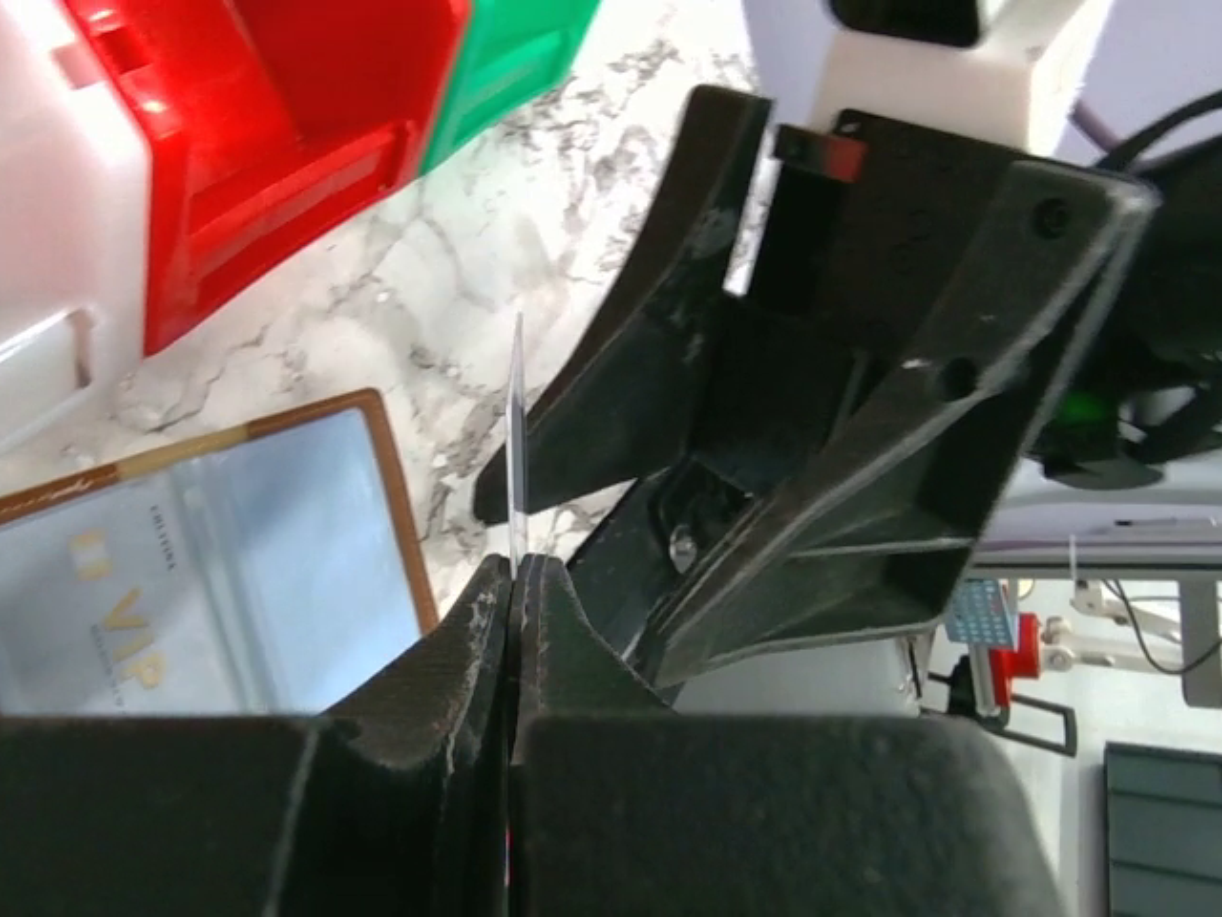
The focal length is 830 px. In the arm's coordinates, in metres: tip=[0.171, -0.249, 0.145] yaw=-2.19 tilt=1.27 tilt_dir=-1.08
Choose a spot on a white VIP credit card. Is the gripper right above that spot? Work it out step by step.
White VIP credit card: pixel (75, 583)
Spot straight below the gripper: (153, 581)
Gap right in the picture: about -0.022 m
Gap up in the picture: about -0.001 m
Picture right, in the arm's axes = (cos(yaw), sin(yaw)) = (cos(-2.19), sin(-2.19)) = (-0.580, -0.814)
Picture up, in the arm's axes = (-sin(yaw), cos(yaw)) = (0.814, -0.580)
Move = gap right * picture right + gap up * picture up = -0.022 * (-0.580, -0.814) + (-0.001) * (0.814, -0.580) = (0.012, 0.018) m
Goal = tip + move = (0.171, -0.249) + (0.012, 0.018) = (0.183, -0.231) m
Distance to move = sqrt(0.012^2 + 0.018^2) = 0.022 m
Lined up (within 0.02 m)? 0.022 >= 0.02, so no
